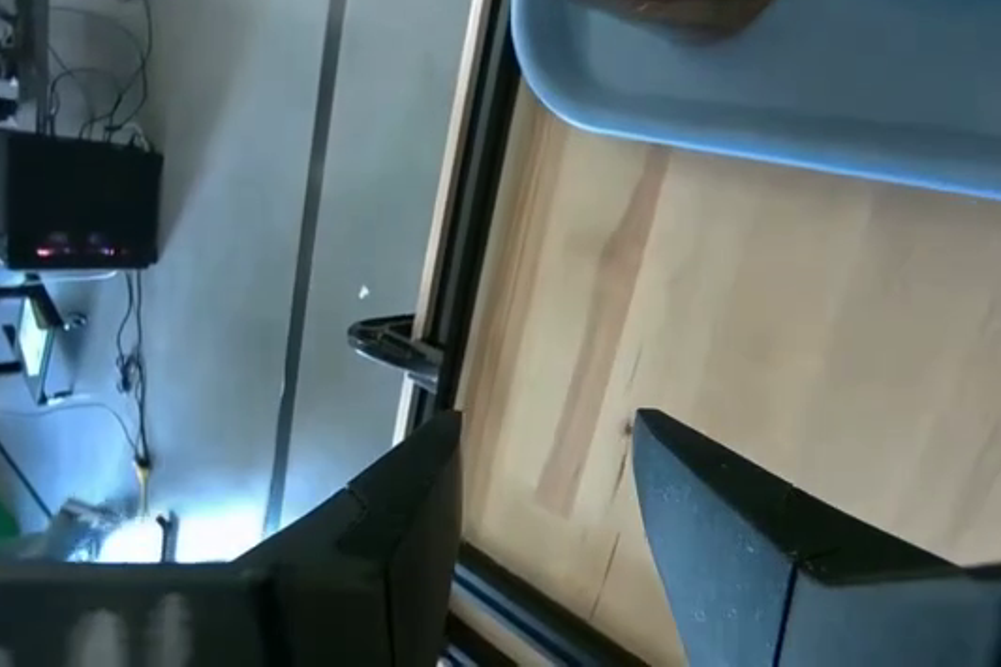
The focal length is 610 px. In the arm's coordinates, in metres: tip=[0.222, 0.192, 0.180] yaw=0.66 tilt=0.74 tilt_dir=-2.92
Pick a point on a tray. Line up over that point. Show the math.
Tray: at (919, 87)
Spot straight below the gripper: (811, 359)
Error right in the image ≈ 0.036 m
Error up in the image ≈ 0.103 m
Image right, in the arm's axes = (cos(yaw), sin(yaw)) = (cos(0.66), sin(0.66)) = (0.790, 0.613)
Image up, in the arm's axes = (-sin(yaw), cos(yaw)) = (-0.613, 0.790)
Move = error right · image right + error up · image up = 0.036 · (0.790, 0.613) + 0.103 · (-0.613, 0.790) = (-0.035, 0.103) m
Goal = tip + move = (0.222, 0.192) + (-0.035, 0.103) = (0.187, 0.295) m
Length of the move = √((-0.035)² + 0.103²) = 0.109 m
Lined up before moving (within 0.02 m)? 0.109 ≥ 0.02, so no
